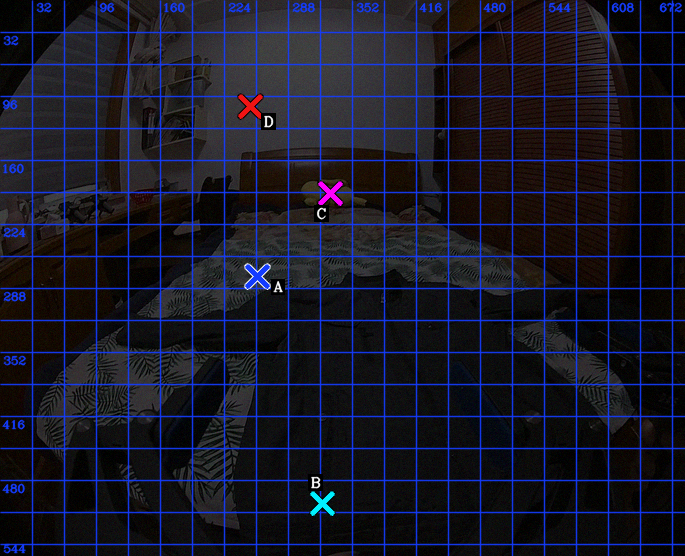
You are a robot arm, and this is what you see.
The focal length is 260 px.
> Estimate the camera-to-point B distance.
~20.3 centimeters
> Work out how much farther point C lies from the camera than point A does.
~96.4 centimeters
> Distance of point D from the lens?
~169.2 centimeters
